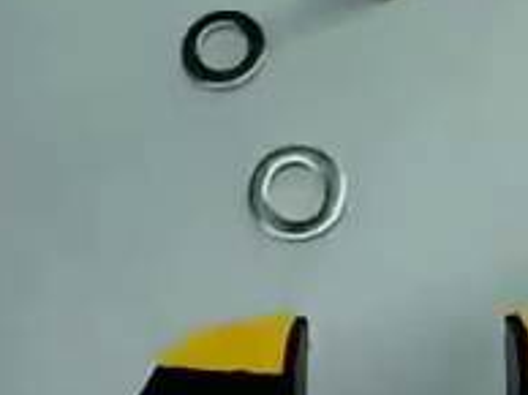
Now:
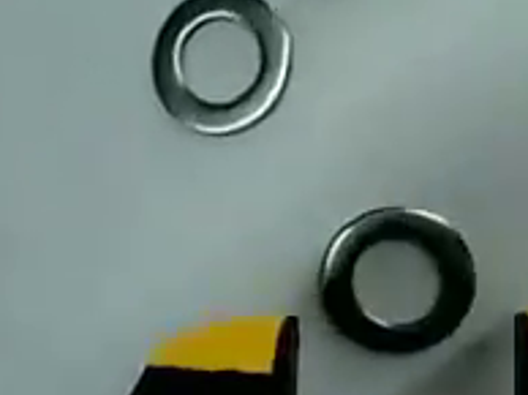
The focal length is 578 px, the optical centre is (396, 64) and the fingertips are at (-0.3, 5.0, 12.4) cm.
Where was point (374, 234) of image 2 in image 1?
[288, 161]
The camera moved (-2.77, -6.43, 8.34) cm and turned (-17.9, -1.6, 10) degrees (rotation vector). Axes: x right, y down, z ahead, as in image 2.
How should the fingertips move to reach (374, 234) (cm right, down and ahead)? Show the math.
Match in image 1: (288, 161)
Lens distortion: small
With the camera's turn undone = (288, 161) rotated by (17.9, 1.6, -10) degrees = (308, -4)
Shift in y = -4 - 234 = -238 px
Pixels from centre = -4 - 64 = -68 px
Depth = (focal length · move down - pixels from centre · move ahead) / shift = (578 · (-6.43) - (-68) · 8.34) / (-238) = (-3716.54 - (-567.12)) / (-238) = -3149.42 / (-238) = 13.2 cm
Right of the camera = (x - centre x) · depth / focal length = (374 - 396) · 13.2 / 578 = -0.5 cm
Down from the camera = (y - centre y) · depth / focal length = (234 - 64) · 13.2 / 578 = 3.9 cm
Offset = (right, down, depth) - fingertips = (-0.5, 3.9, 13.2) - (-0.3, 5.0, 12.4) = (-0.2, -1.1, 0.8) cm
Between the fingers? maybe
